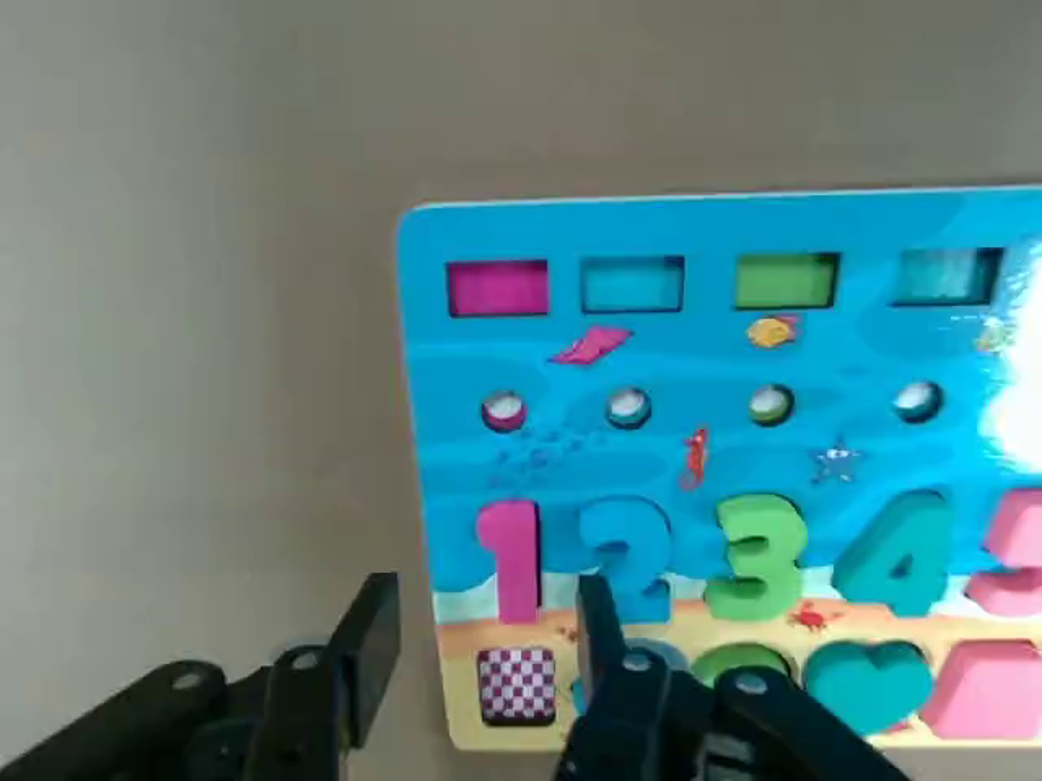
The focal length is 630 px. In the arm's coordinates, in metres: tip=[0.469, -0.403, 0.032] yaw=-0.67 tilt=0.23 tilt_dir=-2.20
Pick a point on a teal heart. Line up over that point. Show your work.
Teal heart: pixel (870, 684)
Where the gripper would land: (494, 555)
Gap right in the picture ≈ 0.111 m
Gap up in the picture ≈ -0.043 m
Picture right, in the arm's axes = (cos(yaw), sin(yaw)) = (cos(-0.67), sin(-0.67)) = (0.784, -0.621)
Picture up, in the arm's axes = (-sin(yaw), cos(yaw)) = (0.621, 0.784)
Move = gap right · picture right + gap up · picture up = 0.111 · (0.784, -0.621) + (-0.043) · (0.621, 0.784) = (0.060, -0.103) m
Target = tip + move = (0.469, -0.403) + (0.060, -0.103) = (0.529, -0.506) m
Distance to move = √(0.060² + (-0.103)²) = 0.119 m
Lined up already (within 0.02 m)? 0.119 ≥ 0.02, so no
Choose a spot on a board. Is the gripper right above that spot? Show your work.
Board: pixel (754, 407)
Where the gripper would land: (494, 555)
Gap right in the picture ≈ 0.069 m
Gap up in the picture ≈ 0.042 m
Picture right, in the arm's axes = (cos(yaw), sin(yaw)) = (cos(-0.67), sin(-0.67)) = (0.784, -0.621)
Picture up, in the arm's axes = (-sin(yaw), cos(yaw)) = (0.621, 0.784)
Move = gap right · picture right + gap up · picture up = 0.069 · (0.784, -0.621) + 0.042 · (0.621, 0.784) = (0.080, -0.010) m
Target = tip + move = (0.469, -0.403) + (0.080, -0.010) = (0.549, -0.413) m
Distance to move = √(0.080² + (-0.010)²) = 0.081 m
Lined up (within 0.02 m)? 0.081 ≥ 0.02, so no
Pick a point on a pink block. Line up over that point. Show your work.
Pink block: pixel (989, 682)
Where the gripper would land: (494, 555)
Gap right in the picture ≈ 0.147 m
Gap up in the picture ≈ -0.044 m
Picture right, in the arm's axes = (cos(yaw), sin(yaw)) = (cos(-0.67), sin(-0.67)) = (0.784, -0.621)
Picture up, in the arm's axes = (-sin(yaw), cos(yaw)) = (0.621, 0.784)
Move = gap right · picture right + gap up · picture up = 0.147 · (0.784, -0.621) + (-0.044) · (0.621, 0.784) = (0.088, -0.126) m
Target = tip + move = (0.469, -0.403) + (0.088, -0.126) = (0.557, -0.529) m
Distance to move = √(0.088² + (-0.126)²) = 0.154 m
Lined up already (within 0.02 m)? 0.154 ≥ 0.02, so no
